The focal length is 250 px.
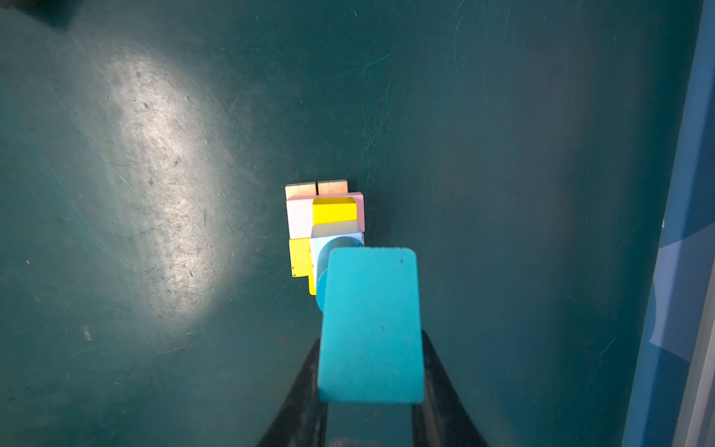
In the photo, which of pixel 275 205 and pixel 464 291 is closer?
pixel 275 205

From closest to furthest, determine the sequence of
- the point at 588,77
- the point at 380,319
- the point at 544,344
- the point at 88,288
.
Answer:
the point at 380,319 < the point at 88,288 < the point at 588,77 < the point at 544,344

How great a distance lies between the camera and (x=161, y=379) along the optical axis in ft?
0.759

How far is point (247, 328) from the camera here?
23.5cm

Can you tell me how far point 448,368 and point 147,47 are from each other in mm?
390

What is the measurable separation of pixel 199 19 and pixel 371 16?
132 mm

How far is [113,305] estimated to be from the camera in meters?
0.214

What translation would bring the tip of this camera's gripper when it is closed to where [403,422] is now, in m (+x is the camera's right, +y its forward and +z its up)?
(0.049, 0.189, -0.180)

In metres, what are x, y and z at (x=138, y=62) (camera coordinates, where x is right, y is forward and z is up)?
(-0.165, 0.186, 0.099)

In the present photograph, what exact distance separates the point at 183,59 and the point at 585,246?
1.379 ft

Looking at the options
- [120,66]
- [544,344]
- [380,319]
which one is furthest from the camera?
[544,344]

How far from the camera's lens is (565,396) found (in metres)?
0.314

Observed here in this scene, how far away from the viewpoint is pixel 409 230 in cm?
24.2

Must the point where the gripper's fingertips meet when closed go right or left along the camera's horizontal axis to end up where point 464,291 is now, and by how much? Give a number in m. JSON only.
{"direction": "right", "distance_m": 0.111}

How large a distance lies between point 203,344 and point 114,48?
235mm

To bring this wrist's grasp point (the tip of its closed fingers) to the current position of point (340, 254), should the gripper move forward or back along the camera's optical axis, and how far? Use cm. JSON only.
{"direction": "back", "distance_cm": 1.8}

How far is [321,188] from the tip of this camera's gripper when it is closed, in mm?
135

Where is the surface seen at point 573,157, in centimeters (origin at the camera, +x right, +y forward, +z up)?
(21.7, 25.6, 4.5)

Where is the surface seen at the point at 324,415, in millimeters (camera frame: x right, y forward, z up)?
(-11, 78, -62)

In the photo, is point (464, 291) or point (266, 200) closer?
point (266, 200)

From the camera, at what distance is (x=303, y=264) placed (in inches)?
7.84

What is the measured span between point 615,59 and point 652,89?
5.6 centimetres

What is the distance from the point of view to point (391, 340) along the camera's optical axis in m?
0.067

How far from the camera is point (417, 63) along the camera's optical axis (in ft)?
0.709

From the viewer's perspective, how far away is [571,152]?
0.254 m

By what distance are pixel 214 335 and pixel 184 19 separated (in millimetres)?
247

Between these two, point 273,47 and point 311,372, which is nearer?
point 311,372
